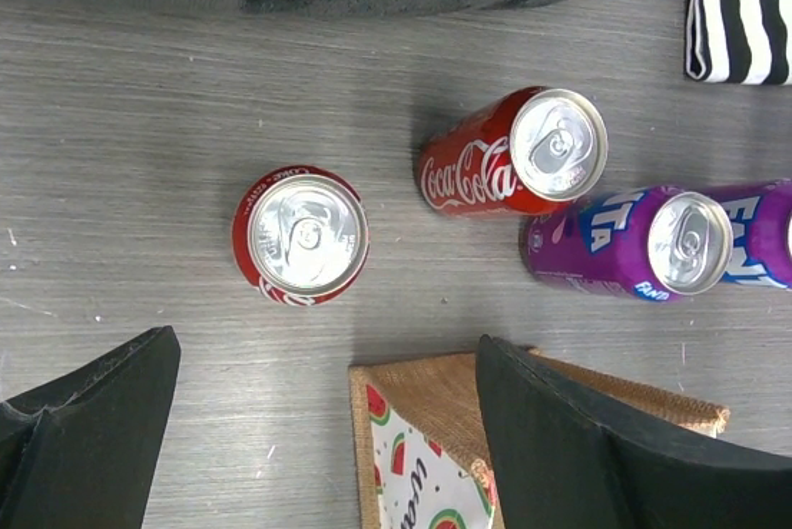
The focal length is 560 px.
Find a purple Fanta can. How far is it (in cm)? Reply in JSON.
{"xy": [653, 244], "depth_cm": 28.8}
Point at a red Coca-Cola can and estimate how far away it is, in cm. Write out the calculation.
Position in the image: (529, 154)
Edges: (512, 93), (512, 210)
Size in pixels = 210 - 93 = 117 px
Actual size ≈ 5.7 cm
Depth = focal length × actual size / size in pixels = 560 × 5.7 / 117 = 27.3 cm
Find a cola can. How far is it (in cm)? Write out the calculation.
Position in the image: (300, 227)
Edges: (300, 167), (300, 304)
Size in pixels = 304 - 167 = 137 px
Actual size ≈ 6.1 cm
Depth = focal length × actual size / size in pixels = 560 × 6.1 / 137 = 24.9 cm
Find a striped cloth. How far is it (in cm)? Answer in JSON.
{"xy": [739, 12], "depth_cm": 41.2}
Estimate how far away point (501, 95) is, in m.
0.385
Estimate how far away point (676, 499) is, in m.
0.064
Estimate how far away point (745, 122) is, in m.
0.432
